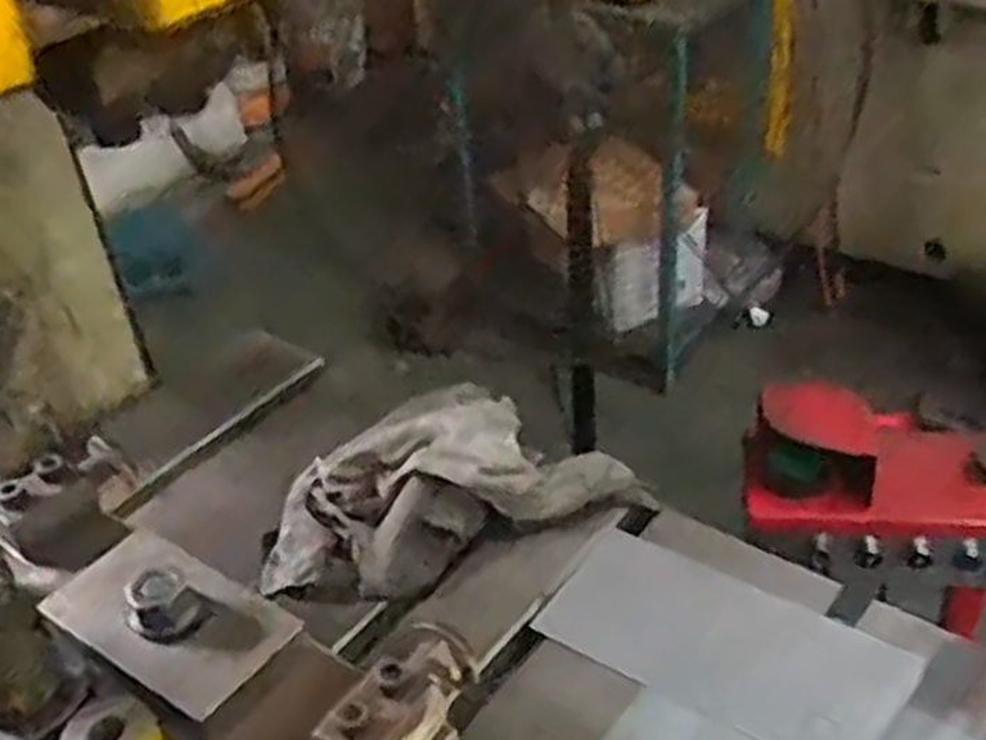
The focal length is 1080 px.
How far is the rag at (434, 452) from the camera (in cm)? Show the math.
Opposite edges: (260, 592), (625, 464)
Real span ≈ 32.0 cm
Span in the image = √((625 − 260)² + (592 − 464)²) = 387 px
Distance = focal length × real span ÷ span in the image = 1080 × 32.0 ÷ 387 = 89.3 cm
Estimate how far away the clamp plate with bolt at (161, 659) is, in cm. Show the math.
Opposite edges: (39, 604), (303, 622)
Real span ≈ 15.4 cm
Span in the image = √((303 − 39)² + (622 − 604)²) = 265 px
Distance = focal length × real span ÷ span in the image = 1080 × 15.4 ÷ 265 = 62.8 cm
